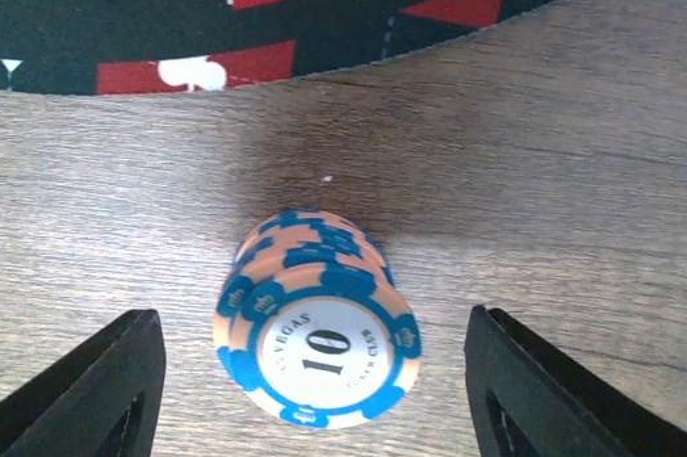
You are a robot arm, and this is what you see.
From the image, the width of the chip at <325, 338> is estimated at 4 cm.
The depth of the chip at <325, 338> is 10 cm.
